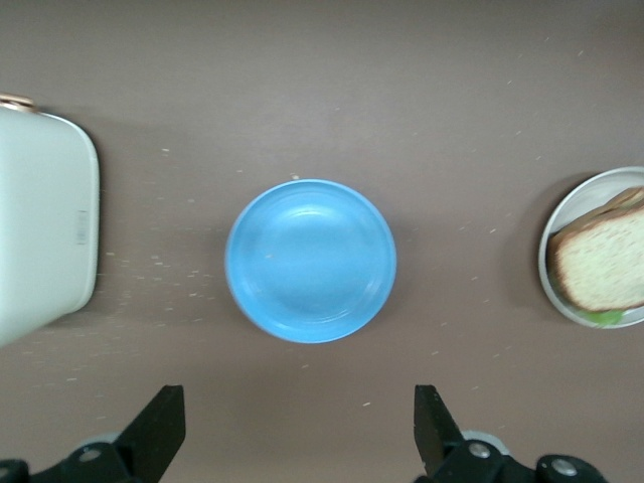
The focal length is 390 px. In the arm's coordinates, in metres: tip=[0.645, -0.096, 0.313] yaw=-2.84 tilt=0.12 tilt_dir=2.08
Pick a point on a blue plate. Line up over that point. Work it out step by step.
Blue plate: pixel (312, 249)
Where the gripper would land: (310, 244)
Offset right in the picture ≈ 0.002 m
Offset up in the picture ≈ -0.007 m
Picture right, in the arm's axes = (cos(yaw), sin(yaw)) = (cos(-2.84), sin(-2.84)) = (-0.955, -0.297)
Picture up, in the arm's axes = (-sin(yaw), cos(yaw)) = (0.297, -0.955)
Move = offset right * picture right + offset up * picture up = 0.002 * (-0.955, -0.297) + (-0.007) * (0.297, -0.955) = (-0.004, 0.006) m
Goal = tip + move = (0.645, -0.096) + (-0.004, 0.006) = (0.641, -0.090) m
Length of the move = sqrt((-0.004)^2 + 0.006^2) = 0.007 m
Lined up to begin with (within 0.02 m)? 0.007 < 0.02, so yes
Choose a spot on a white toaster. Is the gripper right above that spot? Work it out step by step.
White toaster: pixel (47, 155)
Where the gripper would land: (310, 244)
Offset right in the picture ≈ -0.243 m
Offset up in the picture ≈ 0.107 m
Picture right, in the arm's axes = (cos(yaw), sin(yaw)) = (cos(-2.84), sin(-2.84)) = (-0.955, -0.297)
Picture up, in the arm's axes = (-sin(yaw), cos(yaw)) = (0.297, -0.955)
Move = offset right * picture right + offset up * picture up = -0.243 * (-0.955, -0.297) + 0.107 * (0.297, -0.955) = (0.264, -0.030) m
Goal = tip + move = (0.645, -0.096) + (0.264, -0.030) = (0.909, -0.126) m
Length of the move = sqrt(0.264^2 + (-0.030)^2) = 0.266 m
Lined up (within 0.02 m)? 0.266 >= 0.02, so no
